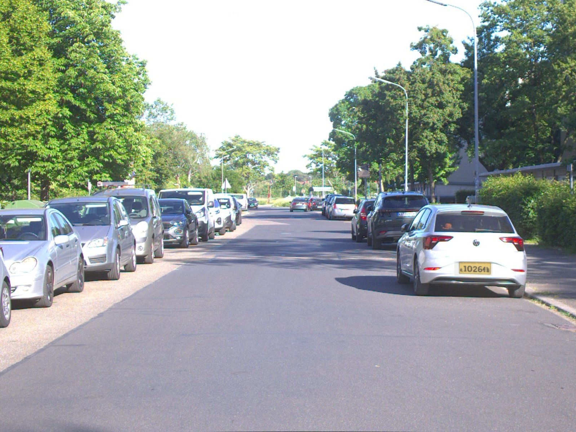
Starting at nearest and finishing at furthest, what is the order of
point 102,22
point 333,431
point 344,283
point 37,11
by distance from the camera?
point 333,431
point 344,283
point 37,11
point 102,22

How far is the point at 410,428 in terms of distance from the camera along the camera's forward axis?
27.0 ft

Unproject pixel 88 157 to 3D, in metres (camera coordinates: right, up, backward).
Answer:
(-7.93, 2.30, -48.97)

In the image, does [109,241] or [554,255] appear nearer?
[109,241]

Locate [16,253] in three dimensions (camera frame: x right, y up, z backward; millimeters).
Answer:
(-3802, -517, -17336)

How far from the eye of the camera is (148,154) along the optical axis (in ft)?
160

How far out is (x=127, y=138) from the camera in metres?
48.0

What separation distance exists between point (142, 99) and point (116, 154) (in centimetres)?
243

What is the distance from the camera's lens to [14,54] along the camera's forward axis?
39.9m

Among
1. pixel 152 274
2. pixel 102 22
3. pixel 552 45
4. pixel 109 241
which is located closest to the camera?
pixel 109 241

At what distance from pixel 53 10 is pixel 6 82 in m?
10.2

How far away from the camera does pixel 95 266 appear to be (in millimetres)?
22281

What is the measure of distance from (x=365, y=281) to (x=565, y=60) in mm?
54262

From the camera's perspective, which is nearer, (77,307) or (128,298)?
(77,307)

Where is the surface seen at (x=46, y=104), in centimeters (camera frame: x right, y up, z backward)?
(-815, 374, -4168)

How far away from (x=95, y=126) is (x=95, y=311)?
33.6 m

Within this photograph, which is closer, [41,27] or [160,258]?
[160,258]

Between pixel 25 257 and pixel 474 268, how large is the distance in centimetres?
665

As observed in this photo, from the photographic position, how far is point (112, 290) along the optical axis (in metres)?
20.6

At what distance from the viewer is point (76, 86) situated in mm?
48194

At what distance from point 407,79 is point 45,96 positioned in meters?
41.2

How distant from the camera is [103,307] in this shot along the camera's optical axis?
57.1 ft

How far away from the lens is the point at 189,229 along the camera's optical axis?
37.7m
